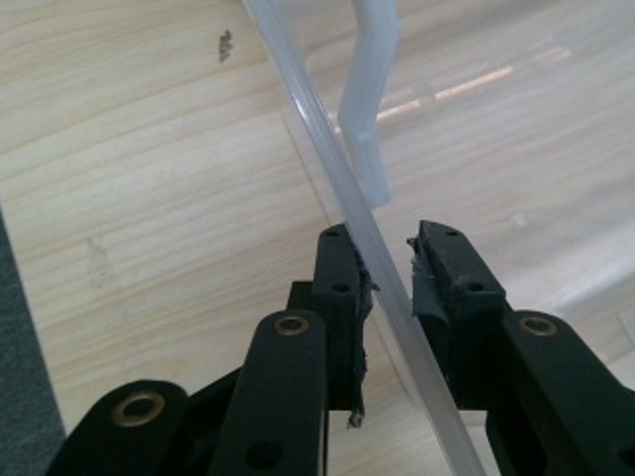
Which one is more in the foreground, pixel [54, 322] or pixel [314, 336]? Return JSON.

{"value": "pixel [314, 336]"}

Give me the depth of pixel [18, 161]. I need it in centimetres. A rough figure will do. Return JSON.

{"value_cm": 19}

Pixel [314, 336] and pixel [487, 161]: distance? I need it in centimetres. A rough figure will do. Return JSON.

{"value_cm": 14}

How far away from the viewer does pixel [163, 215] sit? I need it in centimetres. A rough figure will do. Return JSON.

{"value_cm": 19}

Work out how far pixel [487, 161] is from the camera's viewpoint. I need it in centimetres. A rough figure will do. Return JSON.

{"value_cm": 18}

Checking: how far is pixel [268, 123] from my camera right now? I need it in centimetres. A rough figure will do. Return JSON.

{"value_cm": 19}

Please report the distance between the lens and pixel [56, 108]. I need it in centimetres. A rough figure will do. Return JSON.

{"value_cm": 20}

